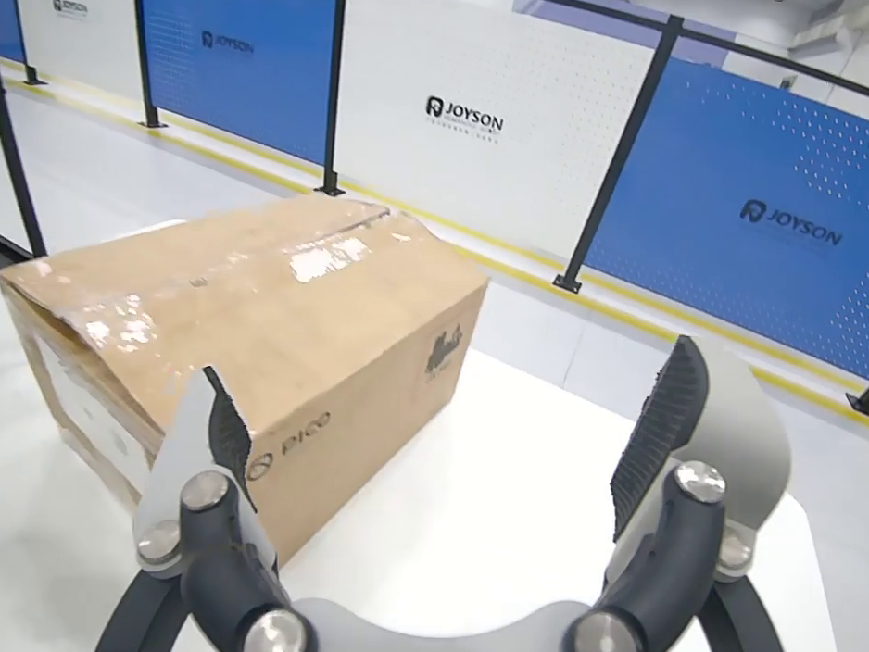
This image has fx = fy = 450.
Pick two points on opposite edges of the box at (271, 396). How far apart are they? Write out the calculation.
Actual size ≈ 28.3 cm
Opposite edges: (226, 213), (307, 538)
Size in pixels = √((307 - 226)² + (538 - 213)²) = 335 px
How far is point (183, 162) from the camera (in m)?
2.42
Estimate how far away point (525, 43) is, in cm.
186.9
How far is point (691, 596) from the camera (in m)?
0.07
